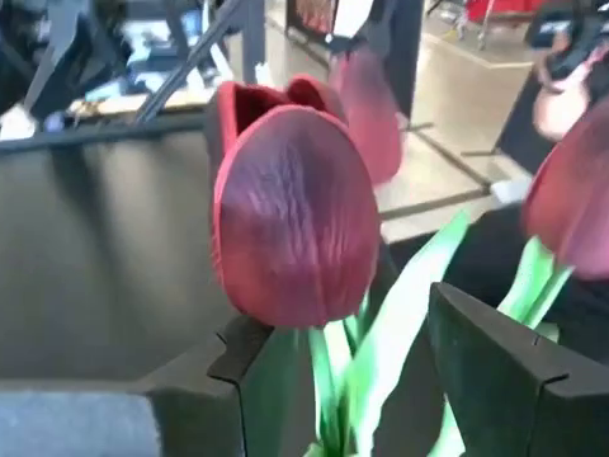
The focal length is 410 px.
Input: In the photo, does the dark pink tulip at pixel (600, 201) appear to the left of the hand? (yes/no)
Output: no
